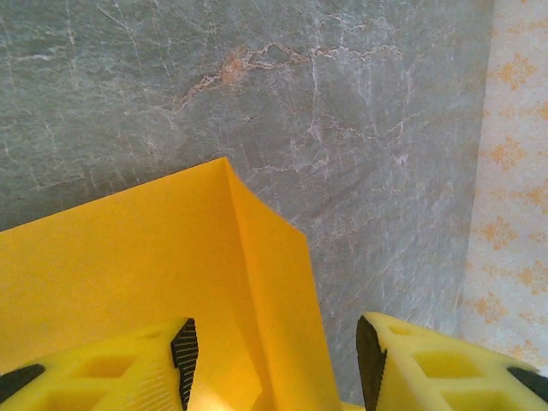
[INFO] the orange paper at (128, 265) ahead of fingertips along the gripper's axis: 2.3 cm
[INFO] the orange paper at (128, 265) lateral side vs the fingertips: left
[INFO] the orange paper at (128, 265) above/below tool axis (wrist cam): up 0.5 cm
